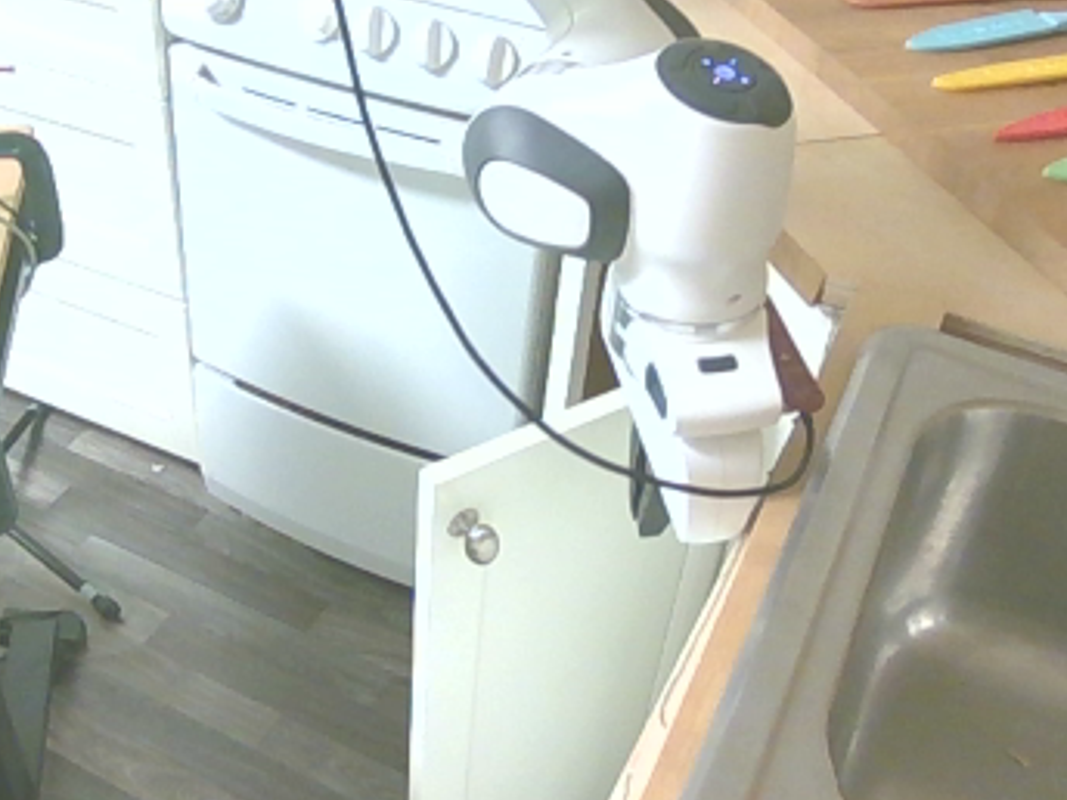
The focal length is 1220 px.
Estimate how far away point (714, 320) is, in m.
0.657
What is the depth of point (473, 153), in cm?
65.9
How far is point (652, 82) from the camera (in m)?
0.598
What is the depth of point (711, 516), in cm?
67.6
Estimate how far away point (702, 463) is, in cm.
65.7
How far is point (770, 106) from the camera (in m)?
0.587
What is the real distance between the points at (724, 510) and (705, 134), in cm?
21.2
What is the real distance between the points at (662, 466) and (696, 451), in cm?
6.5
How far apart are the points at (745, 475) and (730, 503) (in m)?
0.020
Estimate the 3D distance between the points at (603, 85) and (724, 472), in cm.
21.7
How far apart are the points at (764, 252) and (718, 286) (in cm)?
2.9
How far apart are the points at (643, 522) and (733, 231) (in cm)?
26.3
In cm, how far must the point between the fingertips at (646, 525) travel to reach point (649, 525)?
1.8
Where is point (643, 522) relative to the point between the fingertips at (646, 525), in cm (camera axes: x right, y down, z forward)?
-0.6, -0.5, -2.2
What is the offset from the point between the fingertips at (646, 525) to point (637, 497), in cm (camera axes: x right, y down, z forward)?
-1.1, -2.2, -2.6
